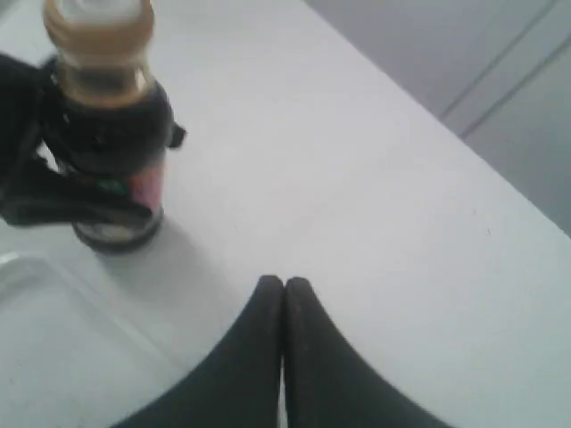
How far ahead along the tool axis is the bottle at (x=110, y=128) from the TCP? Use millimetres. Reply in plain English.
In the pointing direction, the distance still to close between the jaws and the bottle at (x=110, y=128) is 95mm.
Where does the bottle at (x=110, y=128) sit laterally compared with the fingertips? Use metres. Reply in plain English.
To be in line with the bottle at (x=110, y=128), the fingertips should slide 0.076m to the left.
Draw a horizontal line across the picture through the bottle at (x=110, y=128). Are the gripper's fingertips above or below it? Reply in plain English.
The gripper's fingertips appear below the bottle at (x=110, y=128) in the picture.
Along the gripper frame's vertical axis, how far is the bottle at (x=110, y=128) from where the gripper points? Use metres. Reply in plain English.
For the arm to point straight at the bottle at (x=110, y=128), its up/down shift in the end effector's frame is 0.031m up.
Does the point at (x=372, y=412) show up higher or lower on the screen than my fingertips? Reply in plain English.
The point at (x=372, y=412) is lower in the image.
